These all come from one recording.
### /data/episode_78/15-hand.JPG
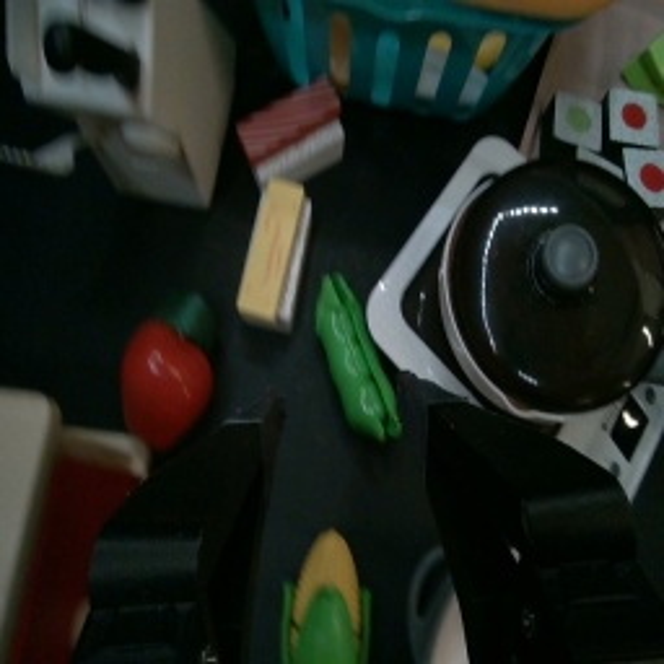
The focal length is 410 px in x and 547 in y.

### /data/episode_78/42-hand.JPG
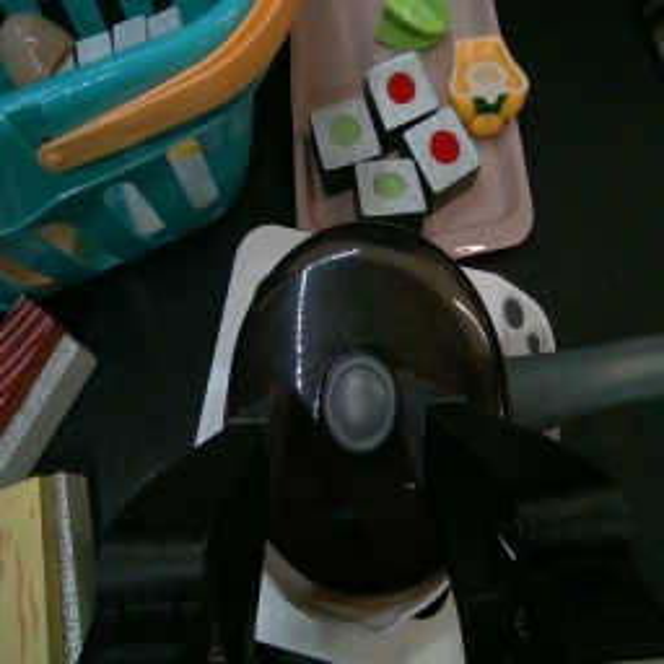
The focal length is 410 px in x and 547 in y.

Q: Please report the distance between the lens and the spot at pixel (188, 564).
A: 6.9 centimetres
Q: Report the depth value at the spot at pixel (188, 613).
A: 6.8 centimetres
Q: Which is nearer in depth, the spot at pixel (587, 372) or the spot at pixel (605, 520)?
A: the spot at pixel (605, 520)
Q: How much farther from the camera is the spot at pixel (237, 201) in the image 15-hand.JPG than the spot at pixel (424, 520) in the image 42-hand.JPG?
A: 18.4 centimetres
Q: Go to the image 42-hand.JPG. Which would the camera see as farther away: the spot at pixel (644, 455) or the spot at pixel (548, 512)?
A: the spot at pixel (644, 455)
